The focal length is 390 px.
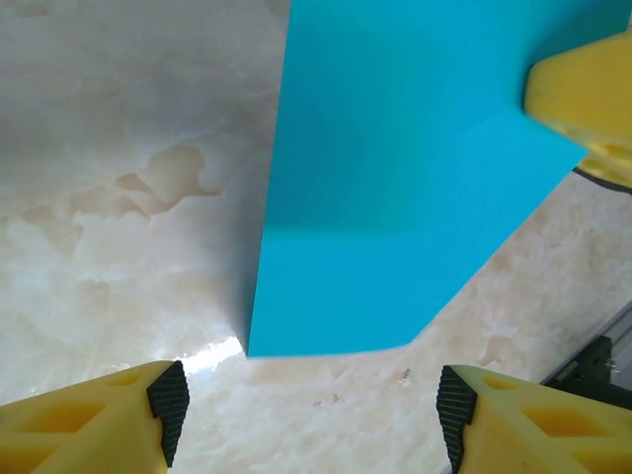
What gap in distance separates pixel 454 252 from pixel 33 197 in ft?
0.559

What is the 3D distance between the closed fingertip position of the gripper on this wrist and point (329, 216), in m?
0.060

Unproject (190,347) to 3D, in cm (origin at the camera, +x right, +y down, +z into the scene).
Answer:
(-5.9, 5.3, 19.2)

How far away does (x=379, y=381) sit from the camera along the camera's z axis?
0.268m

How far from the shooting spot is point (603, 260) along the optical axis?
448 mm

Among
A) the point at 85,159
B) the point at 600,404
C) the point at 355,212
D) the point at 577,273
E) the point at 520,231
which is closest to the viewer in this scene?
the point at 600,404

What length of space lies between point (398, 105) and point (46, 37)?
0.136 m

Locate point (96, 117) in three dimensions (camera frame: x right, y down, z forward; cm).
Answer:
(-8.8, -5.1, 15.8)

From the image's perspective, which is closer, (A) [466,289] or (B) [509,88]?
(B) [509,88]

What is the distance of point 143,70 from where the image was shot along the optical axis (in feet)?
0.543

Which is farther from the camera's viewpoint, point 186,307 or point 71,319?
point 186,307

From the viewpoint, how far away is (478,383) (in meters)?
0.078

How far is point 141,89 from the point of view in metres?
0.166

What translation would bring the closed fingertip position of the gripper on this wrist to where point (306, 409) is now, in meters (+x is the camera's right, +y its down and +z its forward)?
(-0.003, 0.069, 0.142)

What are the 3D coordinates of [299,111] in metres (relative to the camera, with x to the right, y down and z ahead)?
(-0.003, -0.035, 0.107)

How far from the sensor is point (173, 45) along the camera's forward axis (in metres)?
0.170

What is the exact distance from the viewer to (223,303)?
199 millimetres

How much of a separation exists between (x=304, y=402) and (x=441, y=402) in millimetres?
157

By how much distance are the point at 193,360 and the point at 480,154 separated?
0.159 meters

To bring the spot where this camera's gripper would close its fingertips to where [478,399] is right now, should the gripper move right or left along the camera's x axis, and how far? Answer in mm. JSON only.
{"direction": "right", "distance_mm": 32}

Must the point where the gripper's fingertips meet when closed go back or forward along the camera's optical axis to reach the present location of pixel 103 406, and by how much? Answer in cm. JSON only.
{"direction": "back", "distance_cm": 2.4}

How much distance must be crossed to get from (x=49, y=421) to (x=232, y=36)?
174 mm

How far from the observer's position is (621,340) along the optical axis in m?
0.509

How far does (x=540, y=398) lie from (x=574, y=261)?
410 millimetres

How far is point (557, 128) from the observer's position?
11.6 cm

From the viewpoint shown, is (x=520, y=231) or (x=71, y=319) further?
(x=520, y=231)

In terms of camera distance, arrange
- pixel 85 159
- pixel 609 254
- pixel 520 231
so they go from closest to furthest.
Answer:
pixel 85 159, pixel 520 231, pixel 609 254
